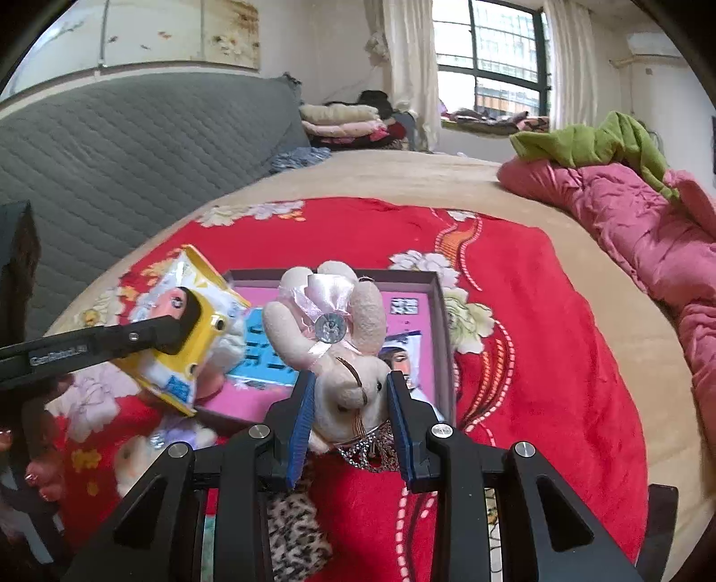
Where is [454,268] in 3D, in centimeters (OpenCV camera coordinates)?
(14.9, -5.7, 38.3)

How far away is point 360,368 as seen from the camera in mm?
118

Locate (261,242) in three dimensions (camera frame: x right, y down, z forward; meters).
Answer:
(-0.171, -0.119, 0.485)

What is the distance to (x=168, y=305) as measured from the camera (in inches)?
6.59

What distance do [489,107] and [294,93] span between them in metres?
2.496

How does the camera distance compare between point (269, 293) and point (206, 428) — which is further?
point (269, 293)

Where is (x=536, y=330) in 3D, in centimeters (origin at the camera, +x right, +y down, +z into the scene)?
(21.6, 2.8, 27.3)

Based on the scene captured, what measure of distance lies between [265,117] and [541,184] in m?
1.263

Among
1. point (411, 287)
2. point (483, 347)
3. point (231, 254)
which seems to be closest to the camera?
point (483, 347)

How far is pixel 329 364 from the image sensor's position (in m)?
0.120

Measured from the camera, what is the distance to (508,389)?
8.80 inches

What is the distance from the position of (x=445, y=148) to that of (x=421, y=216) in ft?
7.494

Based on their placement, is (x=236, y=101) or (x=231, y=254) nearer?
(x=231, y=254)

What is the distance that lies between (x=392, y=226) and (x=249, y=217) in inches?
13.10

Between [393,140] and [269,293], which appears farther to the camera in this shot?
[393,140]

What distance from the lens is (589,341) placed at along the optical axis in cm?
24.0

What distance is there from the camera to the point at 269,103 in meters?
1.123

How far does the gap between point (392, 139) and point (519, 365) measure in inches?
72.09

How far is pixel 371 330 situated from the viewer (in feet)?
0.431

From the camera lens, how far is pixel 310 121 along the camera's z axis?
150.2cm

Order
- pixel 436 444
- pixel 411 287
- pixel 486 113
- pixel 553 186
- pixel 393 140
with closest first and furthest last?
1. pixel 436 444
2. pixel 411 287
3. pixel 553 186
4. pixel 393 140
5. pixel 486 113

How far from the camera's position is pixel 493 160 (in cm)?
217.0

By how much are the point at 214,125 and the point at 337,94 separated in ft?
5.799
